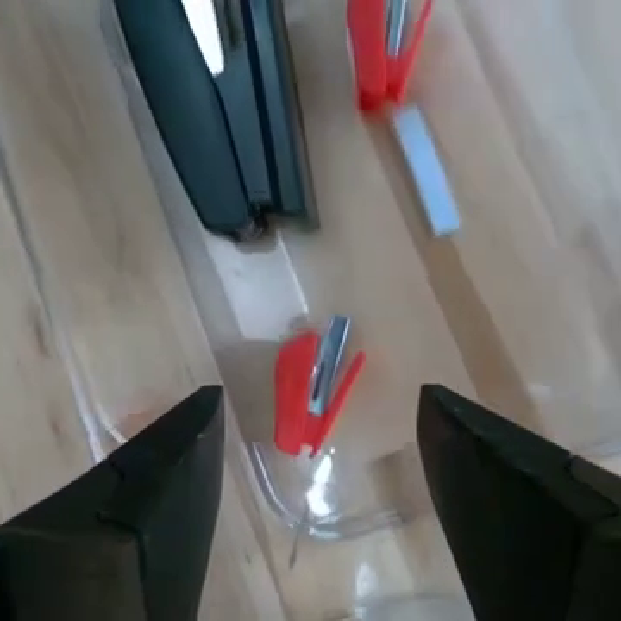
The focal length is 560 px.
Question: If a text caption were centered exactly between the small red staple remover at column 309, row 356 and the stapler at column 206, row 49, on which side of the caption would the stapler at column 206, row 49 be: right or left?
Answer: left

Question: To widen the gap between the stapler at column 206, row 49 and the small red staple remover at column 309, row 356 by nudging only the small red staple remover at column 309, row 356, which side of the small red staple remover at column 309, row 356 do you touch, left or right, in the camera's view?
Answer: left

